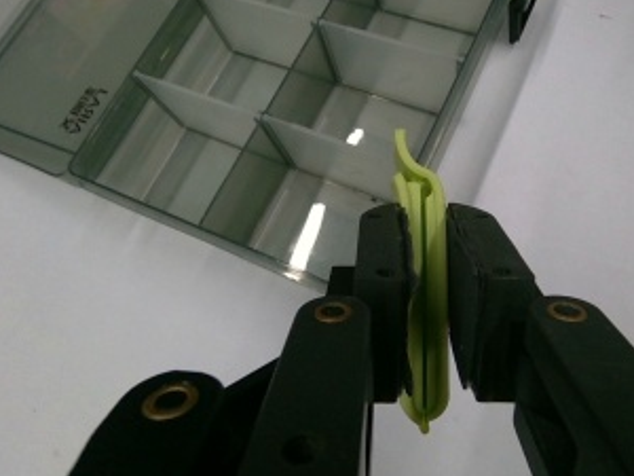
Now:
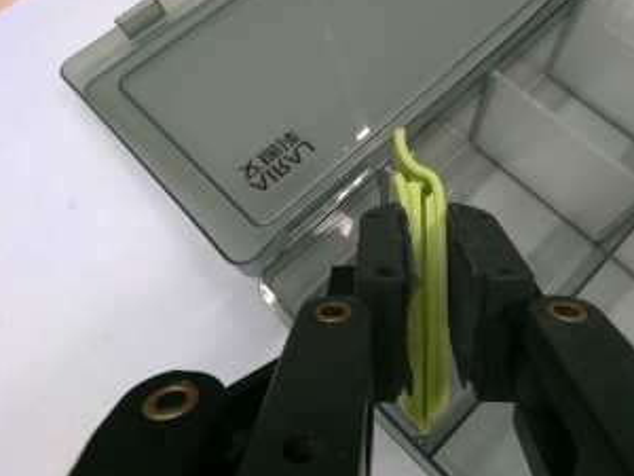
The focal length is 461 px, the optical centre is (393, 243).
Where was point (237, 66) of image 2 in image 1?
[45, 63]
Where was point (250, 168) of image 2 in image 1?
[67, 122]
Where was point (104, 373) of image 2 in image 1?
[15, 298]
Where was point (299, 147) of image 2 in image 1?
[96, 95]
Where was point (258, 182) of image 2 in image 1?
[74, 129]
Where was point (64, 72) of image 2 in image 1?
out of view
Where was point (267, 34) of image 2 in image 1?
[61, 34]
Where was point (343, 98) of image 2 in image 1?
[124, 54]
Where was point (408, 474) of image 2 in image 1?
[234, 274]
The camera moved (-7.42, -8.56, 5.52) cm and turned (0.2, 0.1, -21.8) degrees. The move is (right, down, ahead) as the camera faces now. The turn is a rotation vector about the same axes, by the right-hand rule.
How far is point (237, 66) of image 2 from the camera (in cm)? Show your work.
Match in image 1: (45, 63)
Lens distortion: small
Without the rotation = (45, 63) rotated by (-0.2, -0.1, 21.8) degrees = (136, -52)
Parallax in y = -52 - 66 = -118 px
Pixels from centre = -52 - 243 = -295 px
Depth = (focal length * move down - pixels from centre * move ahead) / parallax = (461 * (-8.56) - (-295) * 5.52) / (-118) = (-3946.16 - (-1628.4)) / (-118) = -2317.76 / (-118) = 19.6 cm
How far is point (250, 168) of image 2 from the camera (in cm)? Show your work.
Match in image 1: (67, 122)
Lens distortion: small
Without the rotation = (67, 122) rotated by (-0.2, -0.1, 21.8) degrees = (134, 11)
Parallax in y = 11 - 168 = -157 px
Pixels from centre = 11 - 243 = -232 px
Depth = (focal length * move down - pixels from centre * move ahead) / parallax = (461 * (-8.56) - (-232) * 5.52) / (-157) = (-3946.16 - (-1280.64)) / (-157) = -2665.52 / (-157) = 17.0 cm
